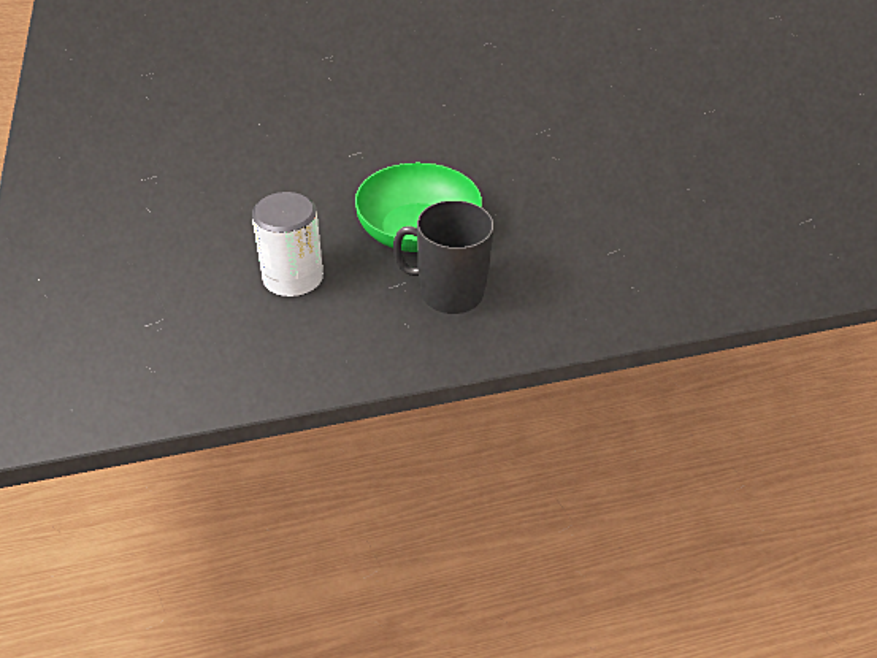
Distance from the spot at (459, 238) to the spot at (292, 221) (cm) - 21 cm
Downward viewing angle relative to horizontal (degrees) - 46°
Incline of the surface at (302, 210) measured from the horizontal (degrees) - 1°
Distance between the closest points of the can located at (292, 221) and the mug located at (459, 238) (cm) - 9 cm
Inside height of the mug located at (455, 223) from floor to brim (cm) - 10 cm
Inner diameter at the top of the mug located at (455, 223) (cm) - 9 cm
